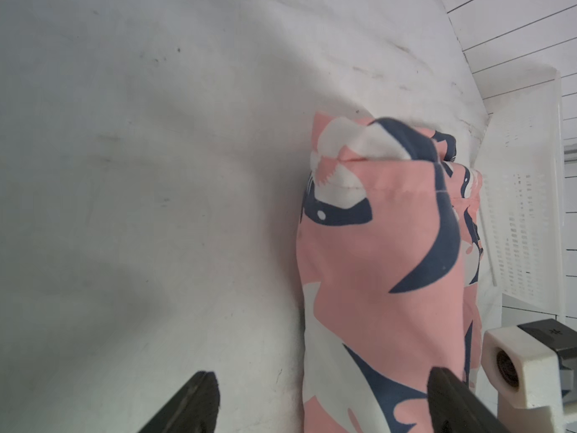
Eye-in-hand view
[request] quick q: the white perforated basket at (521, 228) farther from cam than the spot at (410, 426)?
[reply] Yes
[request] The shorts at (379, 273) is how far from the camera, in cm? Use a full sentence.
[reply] From the viewpoint of this photo, the shorts at (379, 273) is 11.3 cm away.
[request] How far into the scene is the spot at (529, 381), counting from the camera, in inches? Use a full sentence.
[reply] Along the camera's viewing axis, the spot at (529, 381) is 4.9 in out.
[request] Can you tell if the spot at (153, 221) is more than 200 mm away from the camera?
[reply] No
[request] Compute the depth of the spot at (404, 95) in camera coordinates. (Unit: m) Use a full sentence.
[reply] Looking through the camera, the spot at (404, 95) is about 0.274 m away.
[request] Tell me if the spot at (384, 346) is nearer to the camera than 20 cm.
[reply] Yes
